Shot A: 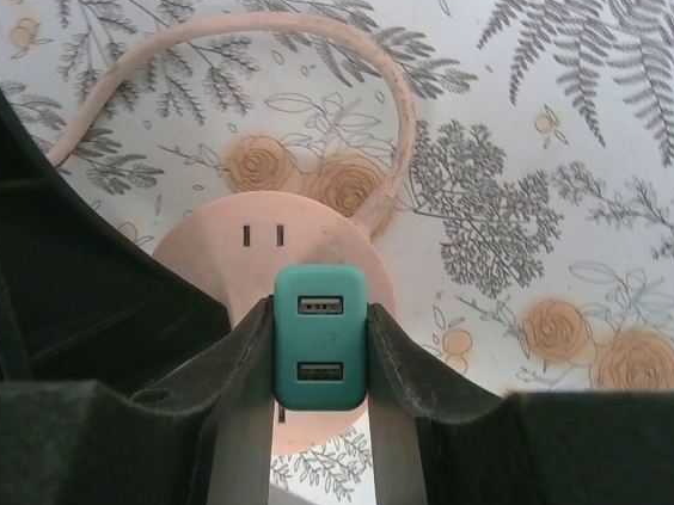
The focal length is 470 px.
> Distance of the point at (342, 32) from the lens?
0.205 m
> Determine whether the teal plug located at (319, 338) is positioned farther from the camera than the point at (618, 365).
no
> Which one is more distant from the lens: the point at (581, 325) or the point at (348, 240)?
the point at (581, 325)
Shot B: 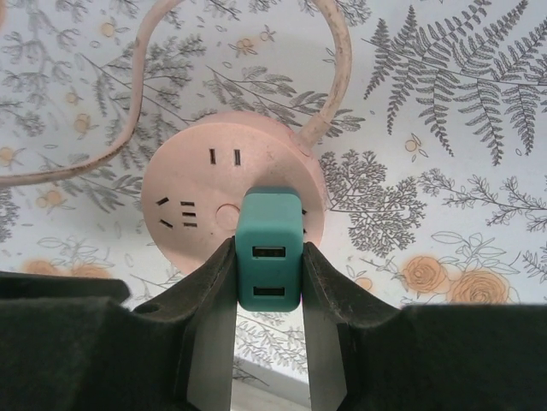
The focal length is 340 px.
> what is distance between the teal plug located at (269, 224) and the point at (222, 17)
0.164 m
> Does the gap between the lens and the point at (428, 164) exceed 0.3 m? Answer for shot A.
no
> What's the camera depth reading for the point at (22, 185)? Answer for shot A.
0.109 m
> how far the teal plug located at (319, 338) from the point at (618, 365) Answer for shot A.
0.152 m
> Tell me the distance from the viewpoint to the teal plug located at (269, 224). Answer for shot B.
0.128 m
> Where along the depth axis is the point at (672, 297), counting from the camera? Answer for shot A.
0.205 m
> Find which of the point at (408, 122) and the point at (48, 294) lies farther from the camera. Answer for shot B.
the point at (408, 122)
